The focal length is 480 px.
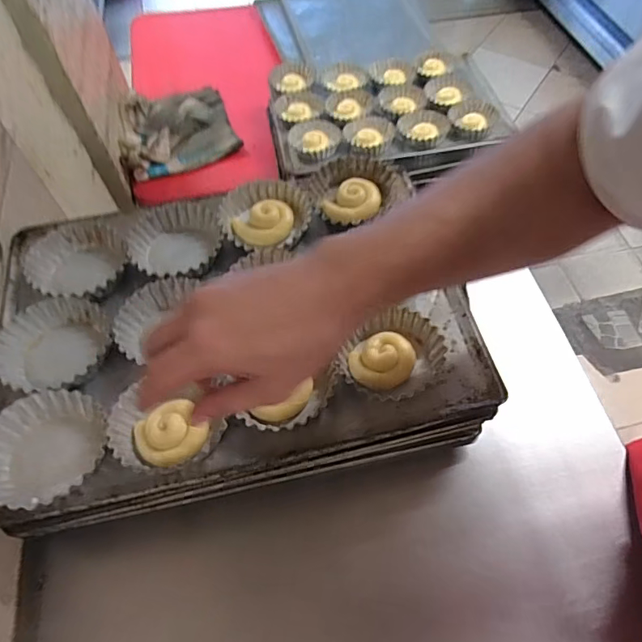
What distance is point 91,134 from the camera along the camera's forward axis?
2.973 feet

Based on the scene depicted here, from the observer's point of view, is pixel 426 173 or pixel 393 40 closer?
pixel 426 173

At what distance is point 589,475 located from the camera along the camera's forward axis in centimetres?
47.2

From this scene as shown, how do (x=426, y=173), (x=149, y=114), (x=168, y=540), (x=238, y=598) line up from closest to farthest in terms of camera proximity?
(x=238, y=598)
(x=168, y=540)
(x=426, y=173)
(x=149, y=114)

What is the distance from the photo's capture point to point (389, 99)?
1.032 metres

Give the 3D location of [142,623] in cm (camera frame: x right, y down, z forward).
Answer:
(-16.2, 27.7, 43.3)

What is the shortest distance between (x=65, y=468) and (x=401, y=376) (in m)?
0.300

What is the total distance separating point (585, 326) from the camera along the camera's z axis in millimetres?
1572

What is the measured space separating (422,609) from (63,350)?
426 millimetres

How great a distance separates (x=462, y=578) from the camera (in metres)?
0.427

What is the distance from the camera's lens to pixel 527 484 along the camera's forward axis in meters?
0.469

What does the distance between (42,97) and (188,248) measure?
0.403 meters

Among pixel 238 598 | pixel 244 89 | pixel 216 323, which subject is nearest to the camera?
pixel 216 323

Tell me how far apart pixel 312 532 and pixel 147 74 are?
1585 mm

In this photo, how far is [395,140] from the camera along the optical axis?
95.5 centimetres

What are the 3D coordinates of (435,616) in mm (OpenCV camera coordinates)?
(106, 272, 413)

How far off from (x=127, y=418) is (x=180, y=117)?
867mm

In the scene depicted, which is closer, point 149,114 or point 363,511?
point 363,511

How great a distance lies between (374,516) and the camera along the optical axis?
47.0cm

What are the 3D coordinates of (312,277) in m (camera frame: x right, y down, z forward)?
(-0.004, -0.026, 0.297)

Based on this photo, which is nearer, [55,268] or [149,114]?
[55,268]

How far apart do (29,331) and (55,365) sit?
0.136 feet

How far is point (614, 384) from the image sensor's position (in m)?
1.431
